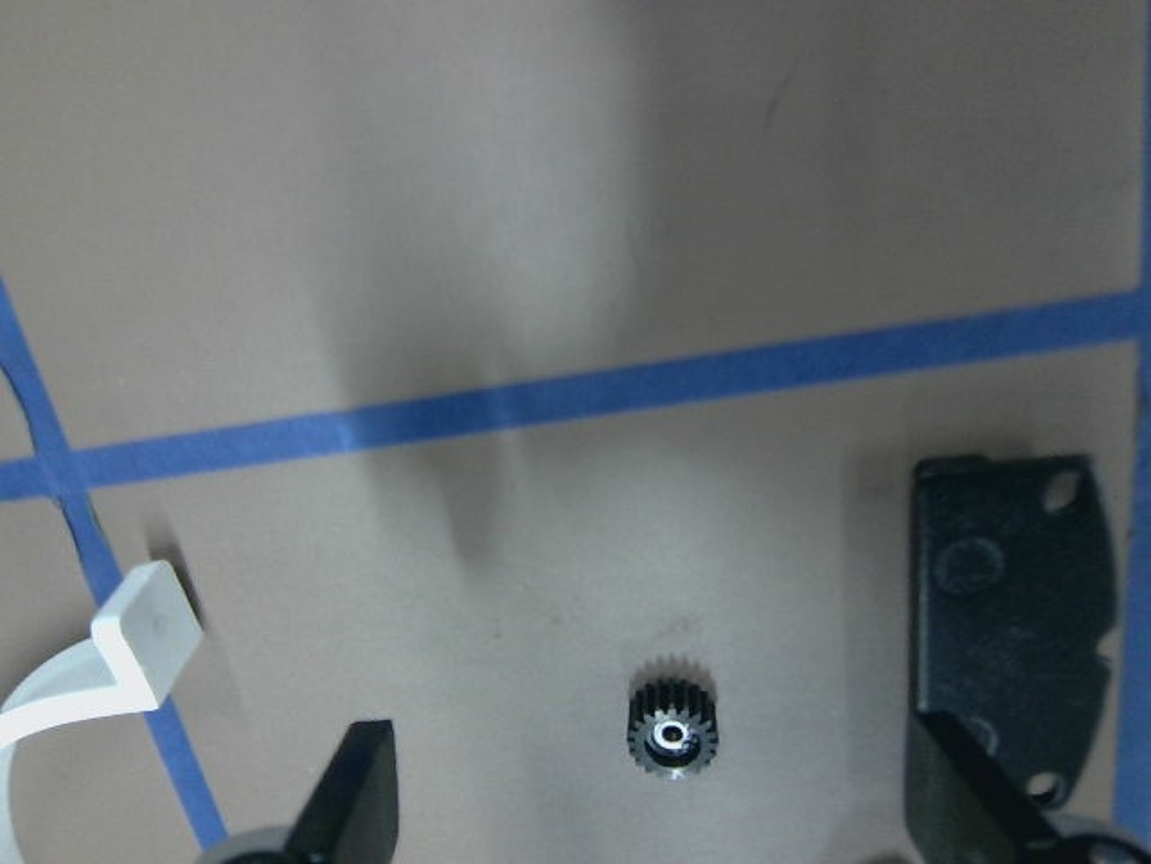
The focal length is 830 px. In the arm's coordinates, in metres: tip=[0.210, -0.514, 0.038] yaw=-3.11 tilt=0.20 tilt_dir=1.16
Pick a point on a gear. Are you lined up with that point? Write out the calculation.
Gear: at (673, 733)
Going straight down, the gripper lands at: (647, 628)
Error right in the picture ≈ 0.006 m
Error up in the picture ≈ -0.025 m
Picture right, in the arm's axes = (cos(yaw), sin(yaw)) = (cos(-3.11), sin(-3.11)) = (-1.000, -0.032)
Picture up, in the arm's axes = (-sin(yaw), cos(yaw)) = (0.032, -1.000)
Move = error right · picture right + error up · picture up = 0.006 · (-1.000, -0.032) + (-0.025) · (0.032, -1.000) = (-0.007, 0.025) m
Target = tip + move = (0.210, -0.514) + (-0.007, 0.025) = (0.203, -0.489) m
Length of the move = √((-0.007)² + 0.025²) = 0.026 m
Lined up (within 0.02 m)? 0.026 ≥ 0.02, so no
